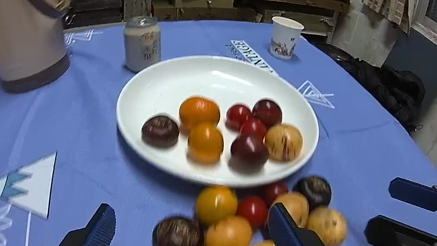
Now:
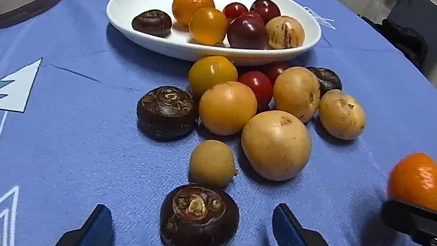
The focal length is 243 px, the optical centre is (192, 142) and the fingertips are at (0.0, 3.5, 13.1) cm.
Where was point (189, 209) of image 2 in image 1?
out of view
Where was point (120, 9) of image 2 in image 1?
[129, 110]
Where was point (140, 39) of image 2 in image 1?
[150, 158]
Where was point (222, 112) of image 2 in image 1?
out of view
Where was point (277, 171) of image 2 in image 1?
out of view
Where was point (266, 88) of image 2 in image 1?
[261, 214]
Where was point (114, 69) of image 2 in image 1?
[127, 181]
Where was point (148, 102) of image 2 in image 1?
[162, 236]
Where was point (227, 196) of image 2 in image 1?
out of view
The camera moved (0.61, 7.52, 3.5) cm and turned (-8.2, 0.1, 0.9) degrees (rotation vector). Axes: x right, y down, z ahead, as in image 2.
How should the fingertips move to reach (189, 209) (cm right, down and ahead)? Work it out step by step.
In image 1: out of view, so can't triangulate
Estimated depth ≈ 11.7 cm
Right of the camera = (x − centre x) × depth / focal length = (189 − 192) × 11.7 / 243 = -0.1 cm
Down from the camera = (y − centre y) × depth / focal length = (209 − 142) × 11.7 / 243 = 3.2 cm
Offset = (right, down, depth) − fingertips = (-0.1, 3.2, 11.7) − (0.0, 3.5, 13.1) = (-0.1, -0.3, -1.4) cm
Between the fingers? yes
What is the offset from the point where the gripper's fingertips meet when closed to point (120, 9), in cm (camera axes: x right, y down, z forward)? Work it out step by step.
In image 1: (129, 110)
Lens distortion: too large to triangulate
Estimated depth ≈ 25.0 cm
Right of the camera ≈ -8.7 cm
Down from the camera ≈ -16.0 cm
Offset = (right, down, depth) − fingertips = (-8.7, -16.0, 25.0) − (0.0, 3.5, 13.1) = (-8.7, -19.5, 11.9) cm
Between the fingers? no
